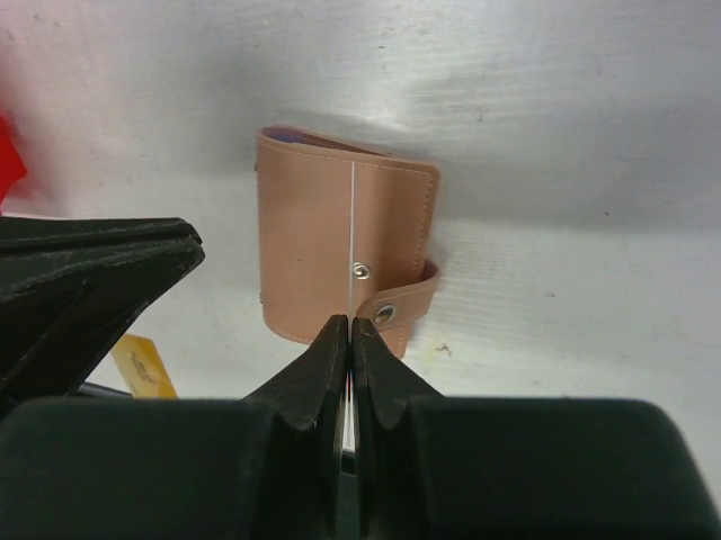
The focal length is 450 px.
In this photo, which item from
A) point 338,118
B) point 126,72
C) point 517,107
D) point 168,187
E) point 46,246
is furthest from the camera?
point 168,187

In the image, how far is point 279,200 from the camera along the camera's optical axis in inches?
7.27

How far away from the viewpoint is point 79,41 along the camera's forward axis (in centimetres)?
19.9

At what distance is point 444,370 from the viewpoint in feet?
0.762

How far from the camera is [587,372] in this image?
201 mm

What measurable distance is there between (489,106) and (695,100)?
61 millimetres

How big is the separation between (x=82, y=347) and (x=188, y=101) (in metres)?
0.114

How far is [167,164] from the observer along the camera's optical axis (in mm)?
221

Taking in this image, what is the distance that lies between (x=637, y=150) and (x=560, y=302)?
68mm

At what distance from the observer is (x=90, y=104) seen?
217 mm

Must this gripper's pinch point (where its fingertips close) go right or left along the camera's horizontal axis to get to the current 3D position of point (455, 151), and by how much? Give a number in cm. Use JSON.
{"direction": "right", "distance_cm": 4.0}

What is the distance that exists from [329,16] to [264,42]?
2.9 centimetres

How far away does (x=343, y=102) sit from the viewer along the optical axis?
0.173 meters

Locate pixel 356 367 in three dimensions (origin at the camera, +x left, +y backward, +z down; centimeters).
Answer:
(0.0, -9.9, 2.2)

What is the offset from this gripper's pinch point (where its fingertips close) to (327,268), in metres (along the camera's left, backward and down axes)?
(0.011, -0.045, -0.019)

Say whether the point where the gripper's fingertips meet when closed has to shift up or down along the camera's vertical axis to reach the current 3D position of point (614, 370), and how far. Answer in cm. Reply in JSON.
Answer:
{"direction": "down", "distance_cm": 2.7}

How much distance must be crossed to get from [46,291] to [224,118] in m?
0.108

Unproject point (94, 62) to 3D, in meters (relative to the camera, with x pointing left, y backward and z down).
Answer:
(0.122, -0.203, -0.096)

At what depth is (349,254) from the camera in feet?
0.611

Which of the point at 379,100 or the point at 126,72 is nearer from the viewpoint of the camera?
the point at 379,100

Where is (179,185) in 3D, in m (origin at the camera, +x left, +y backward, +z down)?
(0.091, -0.226, -0.043)

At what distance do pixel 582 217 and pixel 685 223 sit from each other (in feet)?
0.107

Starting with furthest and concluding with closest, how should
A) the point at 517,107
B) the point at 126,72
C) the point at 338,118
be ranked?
the point at 126,72 → the point at 338,118 → the point at 517,107

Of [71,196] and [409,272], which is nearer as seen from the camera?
[409,272]

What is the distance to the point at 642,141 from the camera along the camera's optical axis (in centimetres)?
14.4

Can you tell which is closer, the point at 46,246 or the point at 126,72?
the point at 46,246

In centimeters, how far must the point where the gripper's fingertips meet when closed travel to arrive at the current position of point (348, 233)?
4.6
